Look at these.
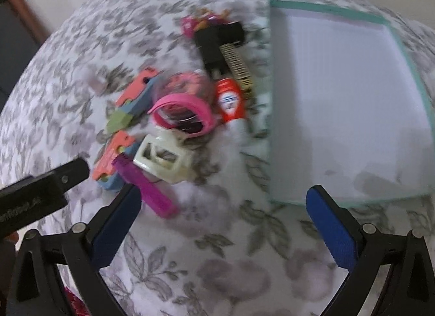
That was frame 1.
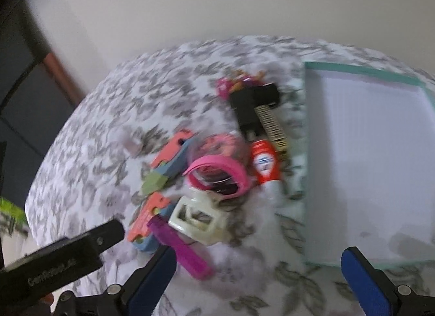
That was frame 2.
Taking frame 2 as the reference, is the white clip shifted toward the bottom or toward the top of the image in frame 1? toward the top
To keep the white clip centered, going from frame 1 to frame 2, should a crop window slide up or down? down
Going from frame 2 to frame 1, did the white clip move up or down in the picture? up
